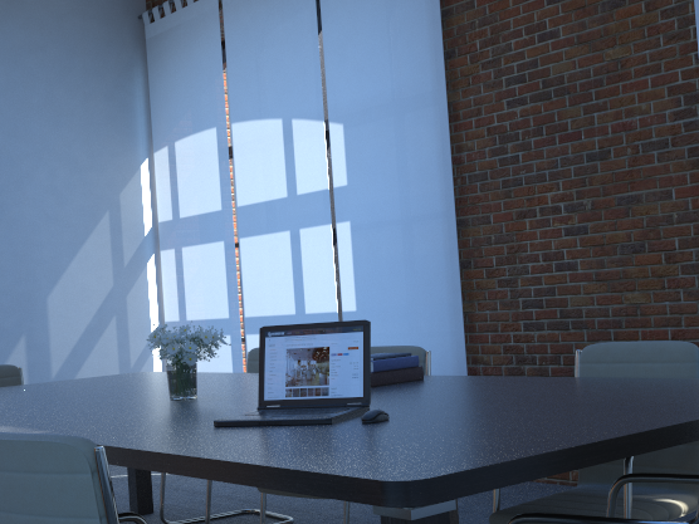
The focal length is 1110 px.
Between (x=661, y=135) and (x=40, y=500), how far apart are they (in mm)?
4204

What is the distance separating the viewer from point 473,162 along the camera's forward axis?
6821 mm

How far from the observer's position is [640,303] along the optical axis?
5865mm

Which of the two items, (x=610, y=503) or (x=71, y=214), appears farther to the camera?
(x=71, y=214)

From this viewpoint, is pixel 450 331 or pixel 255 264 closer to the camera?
pixel 450 331

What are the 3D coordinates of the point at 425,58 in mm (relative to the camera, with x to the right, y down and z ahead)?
(481, -1285, 7015)

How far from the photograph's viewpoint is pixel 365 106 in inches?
296

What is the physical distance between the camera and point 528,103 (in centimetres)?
645

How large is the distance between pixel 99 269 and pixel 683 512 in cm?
673

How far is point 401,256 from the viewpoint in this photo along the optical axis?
23.8ft

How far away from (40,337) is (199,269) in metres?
1.39

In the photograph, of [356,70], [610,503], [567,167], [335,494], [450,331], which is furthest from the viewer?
[356,70]

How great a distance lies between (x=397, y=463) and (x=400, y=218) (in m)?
4.99

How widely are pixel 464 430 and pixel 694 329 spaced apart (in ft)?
10.4

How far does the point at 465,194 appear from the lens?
6883mm

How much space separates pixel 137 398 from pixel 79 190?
17.1 ft

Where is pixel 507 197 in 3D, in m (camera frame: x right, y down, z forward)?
(0.94, -0.38, 6.61)

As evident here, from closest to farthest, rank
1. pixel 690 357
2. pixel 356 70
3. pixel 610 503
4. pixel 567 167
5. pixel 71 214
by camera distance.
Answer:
1. pixel 610 503
2. pixel 690 357
3. pixel 567 167
4. pixel 356 70
5. pixel 71 214

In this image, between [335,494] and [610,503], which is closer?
[335,494]

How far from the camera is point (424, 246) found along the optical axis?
7092mm

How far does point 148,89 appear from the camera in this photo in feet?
32.7

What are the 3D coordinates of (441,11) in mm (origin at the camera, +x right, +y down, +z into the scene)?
(583, -1574, 6992)

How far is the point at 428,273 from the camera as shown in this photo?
7072 millimetres
